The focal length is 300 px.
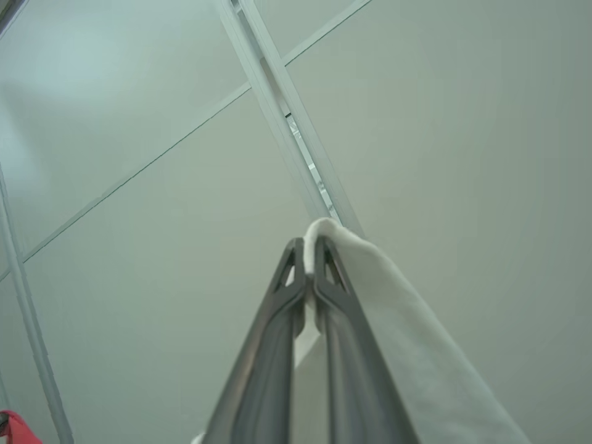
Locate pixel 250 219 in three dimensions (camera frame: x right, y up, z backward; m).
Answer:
(-0.095, 0.004, -0.645)

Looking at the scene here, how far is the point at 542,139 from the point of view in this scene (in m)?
0.463

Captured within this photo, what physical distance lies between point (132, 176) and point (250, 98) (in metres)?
0.367

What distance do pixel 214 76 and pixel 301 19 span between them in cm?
21.5

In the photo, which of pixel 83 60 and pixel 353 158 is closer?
pixel 353 158

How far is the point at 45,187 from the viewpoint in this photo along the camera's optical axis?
34.34 inches

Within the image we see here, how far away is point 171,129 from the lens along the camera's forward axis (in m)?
0.704

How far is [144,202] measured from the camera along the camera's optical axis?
752 millimetres

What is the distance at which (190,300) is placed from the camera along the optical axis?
705 millimetres

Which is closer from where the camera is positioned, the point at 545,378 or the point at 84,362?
the point at 545,378

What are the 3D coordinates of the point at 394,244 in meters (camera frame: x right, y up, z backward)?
(0.181, -0.041, -0.553)

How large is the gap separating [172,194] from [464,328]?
66.1cm

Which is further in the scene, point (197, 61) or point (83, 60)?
point (83, 60)

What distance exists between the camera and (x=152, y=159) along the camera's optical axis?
0.730m

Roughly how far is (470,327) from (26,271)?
122.6 centimetres

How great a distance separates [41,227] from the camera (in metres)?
0.882

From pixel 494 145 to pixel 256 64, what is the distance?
18.68 inches

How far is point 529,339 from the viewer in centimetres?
47.0

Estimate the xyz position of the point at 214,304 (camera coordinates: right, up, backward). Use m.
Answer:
(-0.180, -0.185, -0.678)

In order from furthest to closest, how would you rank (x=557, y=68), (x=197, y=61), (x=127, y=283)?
(x=127, y=283)
(x=197, y=61)
(x=557, y=68)

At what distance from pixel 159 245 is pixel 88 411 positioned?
556 millimetres

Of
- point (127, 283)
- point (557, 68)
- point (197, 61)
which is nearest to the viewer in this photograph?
point (557, 68)

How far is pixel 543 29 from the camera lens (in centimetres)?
45.2
